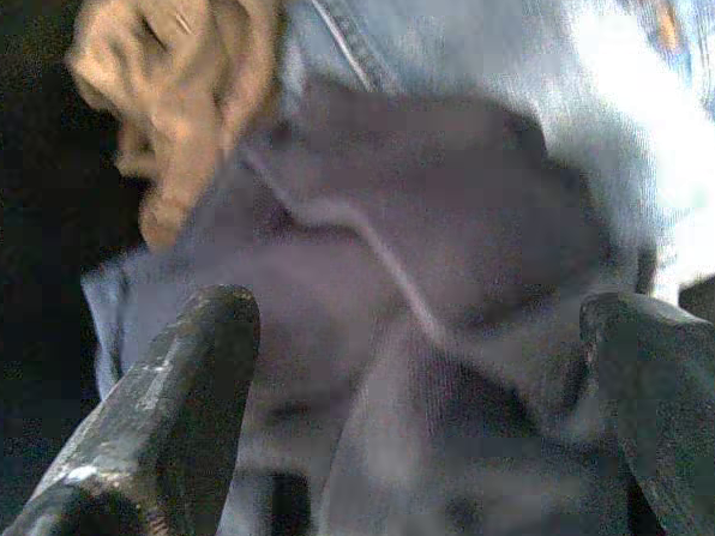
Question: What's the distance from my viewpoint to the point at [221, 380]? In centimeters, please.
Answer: I'd estimate 7.5 centimeters.

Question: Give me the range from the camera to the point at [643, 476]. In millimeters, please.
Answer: Looks like 80 millimeters.

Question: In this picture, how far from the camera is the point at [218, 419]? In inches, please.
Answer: It's roughly 2.9 inches from the lens.

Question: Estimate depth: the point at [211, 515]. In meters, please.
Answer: The camera is 0.074 meters from the point at [211, 515].

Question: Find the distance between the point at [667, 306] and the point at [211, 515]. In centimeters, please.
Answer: Approximately 8.6 centimeters.

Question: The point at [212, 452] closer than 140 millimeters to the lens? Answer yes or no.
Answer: yes

